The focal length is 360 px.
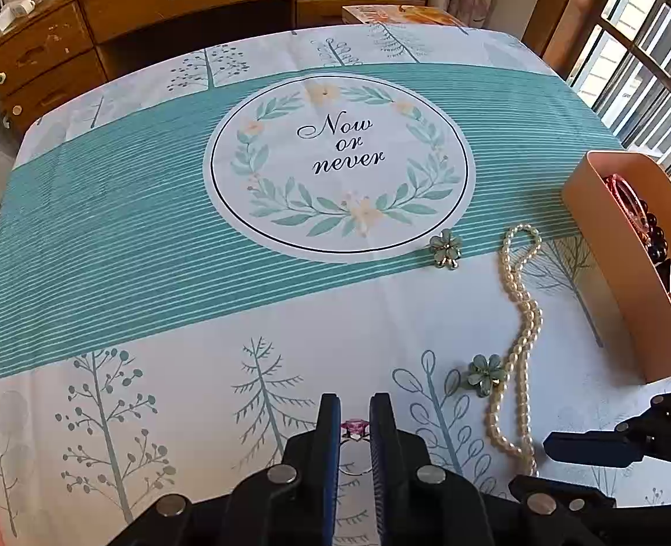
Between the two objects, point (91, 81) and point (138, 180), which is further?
point (91, 81)

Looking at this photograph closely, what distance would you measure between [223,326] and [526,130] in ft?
1.009

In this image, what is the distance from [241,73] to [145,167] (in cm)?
13.7

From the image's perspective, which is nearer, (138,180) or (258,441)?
(258,441)

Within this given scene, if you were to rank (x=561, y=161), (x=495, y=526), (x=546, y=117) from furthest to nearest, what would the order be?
(x=546, y=117)
(x=561, y=161)
(x=495, y=526)

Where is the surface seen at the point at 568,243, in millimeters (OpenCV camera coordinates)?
(174, -27, 229)

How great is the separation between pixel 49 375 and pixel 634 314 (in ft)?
1.336

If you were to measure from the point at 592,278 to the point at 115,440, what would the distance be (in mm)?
333

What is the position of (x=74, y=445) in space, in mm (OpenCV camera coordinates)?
(-160, 97, 154)

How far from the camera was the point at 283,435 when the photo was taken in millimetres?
166

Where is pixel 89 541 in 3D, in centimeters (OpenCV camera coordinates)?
(-14.9, 15.0, 12.7)

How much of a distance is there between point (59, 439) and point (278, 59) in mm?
374

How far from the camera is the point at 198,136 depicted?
0.263 meters

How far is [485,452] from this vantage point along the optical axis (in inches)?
6.42

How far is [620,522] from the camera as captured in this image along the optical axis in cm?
7.3

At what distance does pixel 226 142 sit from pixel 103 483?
24.9 centimetres

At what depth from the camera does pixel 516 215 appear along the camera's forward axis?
23.6 centimetres

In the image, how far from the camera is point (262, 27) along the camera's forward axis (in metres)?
0.743

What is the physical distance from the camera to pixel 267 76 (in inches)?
11.91

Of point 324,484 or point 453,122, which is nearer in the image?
point 324,484

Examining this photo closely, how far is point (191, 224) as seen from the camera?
223mm

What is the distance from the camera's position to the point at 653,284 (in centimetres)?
17.0

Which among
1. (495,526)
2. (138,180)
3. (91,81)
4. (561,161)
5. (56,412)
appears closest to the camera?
(495,526)
